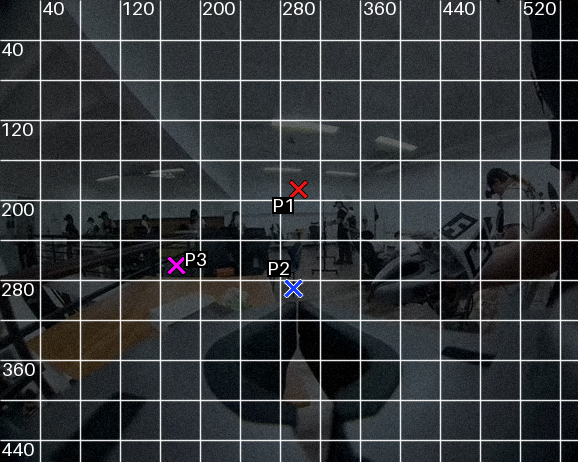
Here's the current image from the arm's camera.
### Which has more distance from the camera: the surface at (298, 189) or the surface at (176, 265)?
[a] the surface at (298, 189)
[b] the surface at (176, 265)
a

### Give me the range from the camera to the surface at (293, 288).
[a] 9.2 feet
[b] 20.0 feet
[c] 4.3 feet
a

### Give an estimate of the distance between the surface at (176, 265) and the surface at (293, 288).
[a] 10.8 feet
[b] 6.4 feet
b

